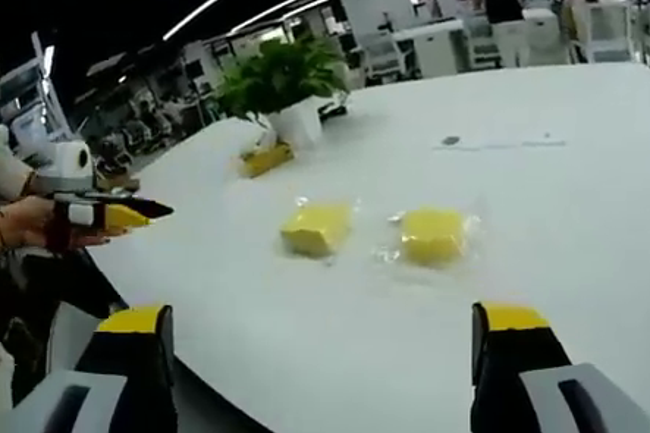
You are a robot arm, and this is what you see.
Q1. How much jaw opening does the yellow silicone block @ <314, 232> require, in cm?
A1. ~10.1cm

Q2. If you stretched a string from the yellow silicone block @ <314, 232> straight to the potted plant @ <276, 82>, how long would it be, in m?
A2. ~0.435m

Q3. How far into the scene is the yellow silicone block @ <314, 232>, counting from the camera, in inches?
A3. ~17.3in

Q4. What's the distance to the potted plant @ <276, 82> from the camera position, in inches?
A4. ~28.8in

